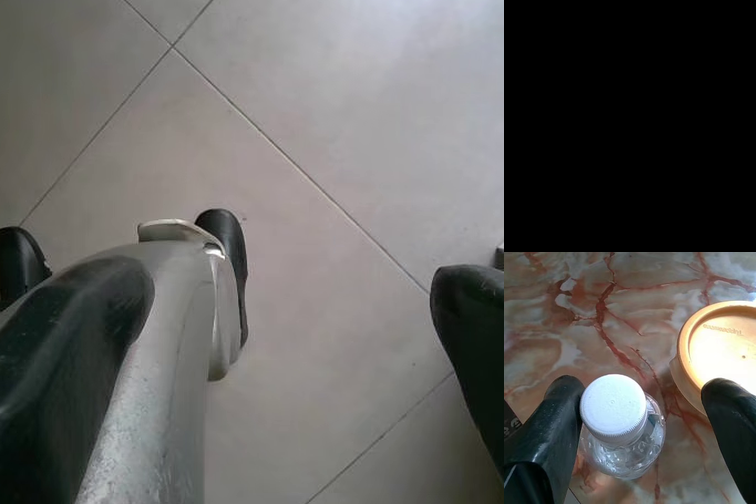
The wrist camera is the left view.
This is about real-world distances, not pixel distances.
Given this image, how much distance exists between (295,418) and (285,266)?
0.226m

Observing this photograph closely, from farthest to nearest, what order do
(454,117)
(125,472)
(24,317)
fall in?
(454,117), (125,472), (24,317)

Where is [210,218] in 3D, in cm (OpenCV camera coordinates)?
(-5.6, -4.4, 59.5)

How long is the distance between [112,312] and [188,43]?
0.583 metres

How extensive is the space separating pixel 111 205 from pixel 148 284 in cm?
55.0

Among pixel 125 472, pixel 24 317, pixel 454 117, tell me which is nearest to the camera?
pixel 24 317

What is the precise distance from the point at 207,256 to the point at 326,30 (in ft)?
1.356

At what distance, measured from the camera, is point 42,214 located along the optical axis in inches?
24.57

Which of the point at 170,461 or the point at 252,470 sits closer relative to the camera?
the point at 170,461

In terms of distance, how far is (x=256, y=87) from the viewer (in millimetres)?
590

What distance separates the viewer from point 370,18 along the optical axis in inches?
22.45

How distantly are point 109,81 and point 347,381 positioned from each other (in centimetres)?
53.2

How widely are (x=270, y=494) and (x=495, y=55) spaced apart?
0.688 metres

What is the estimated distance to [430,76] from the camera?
57.8 centimetres

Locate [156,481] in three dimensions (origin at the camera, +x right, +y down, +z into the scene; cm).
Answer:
(-2.1, 5.1, 9.8)

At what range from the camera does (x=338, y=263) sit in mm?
622

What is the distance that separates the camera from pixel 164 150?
1.992ft

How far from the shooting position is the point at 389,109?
58.7 cm

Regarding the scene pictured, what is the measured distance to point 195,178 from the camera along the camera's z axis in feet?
2.006

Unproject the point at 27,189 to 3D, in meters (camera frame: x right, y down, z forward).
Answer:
(-0.313, -0.087, 0.620)

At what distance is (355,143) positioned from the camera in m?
0.596

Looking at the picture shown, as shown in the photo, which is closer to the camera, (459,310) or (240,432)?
(459,310)
